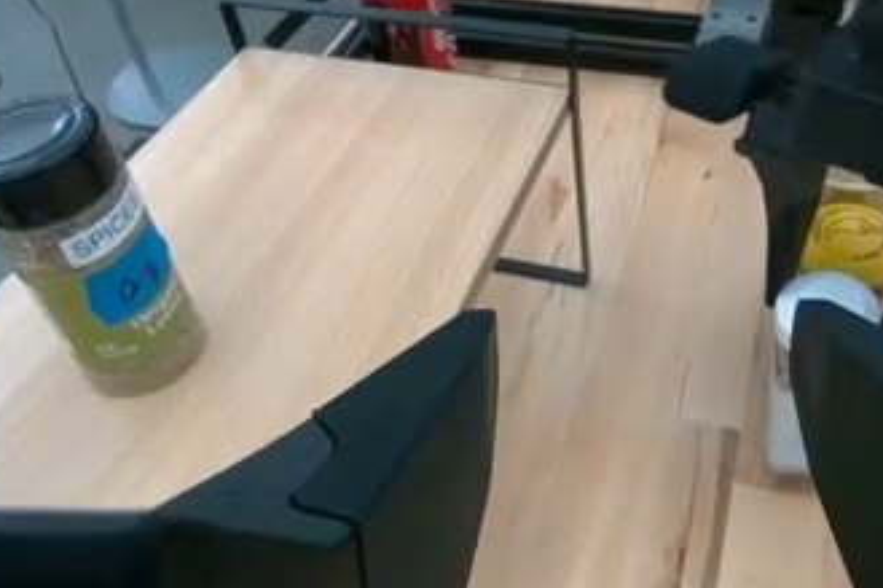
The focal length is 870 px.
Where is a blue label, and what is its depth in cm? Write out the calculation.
Position in the image: (124, 285)
Edges: (93, 312), (168, 251)
Size in the image = sqrt((168 - 93)^2 + (312 - 251)^2) = 97 px
Physical size: about 3.1 cm
Depth = focal length * physical size / size in the image = 870 * 3.1 / 97 = 27.8 cm
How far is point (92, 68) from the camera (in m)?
2.215
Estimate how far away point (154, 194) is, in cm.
40.4
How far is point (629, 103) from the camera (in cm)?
69.0
